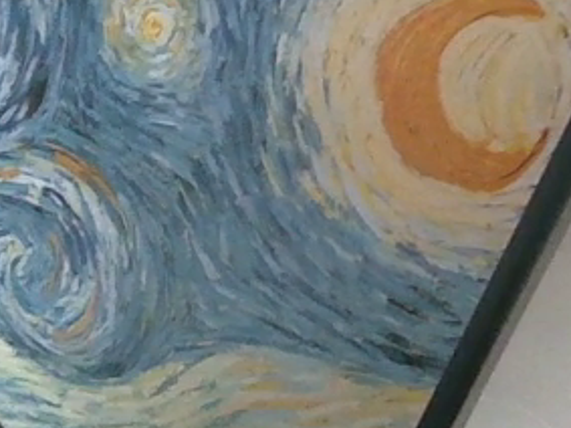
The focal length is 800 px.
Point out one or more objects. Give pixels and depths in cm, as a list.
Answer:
- tin box [122,118]: 9.5 cm

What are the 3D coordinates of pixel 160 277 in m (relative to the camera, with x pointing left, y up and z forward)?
(0.014, -0.007, 0.094)

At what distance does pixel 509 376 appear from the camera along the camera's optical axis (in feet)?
0.49

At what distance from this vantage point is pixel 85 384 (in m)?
0.10

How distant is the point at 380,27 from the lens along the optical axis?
0.08 metres

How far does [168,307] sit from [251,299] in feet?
0.04

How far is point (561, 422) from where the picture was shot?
0.15m

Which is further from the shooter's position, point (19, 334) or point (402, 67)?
point (19, 334)

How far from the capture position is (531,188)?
7.5 centimetres

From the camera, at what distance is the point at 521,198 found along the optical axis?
0.08m

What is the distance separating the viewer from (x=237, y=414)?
9.1 cm

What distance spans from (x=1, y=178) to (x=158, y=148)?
2.4cm

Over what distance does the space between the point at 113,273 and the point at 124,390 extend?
0.56 inches

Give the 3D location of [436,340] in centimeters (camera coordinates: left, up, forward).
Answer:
(-1.5, -1.3, 8.0)

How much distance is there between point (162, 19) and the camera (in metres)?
0.09

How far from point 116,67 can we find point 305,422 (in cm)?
4.6
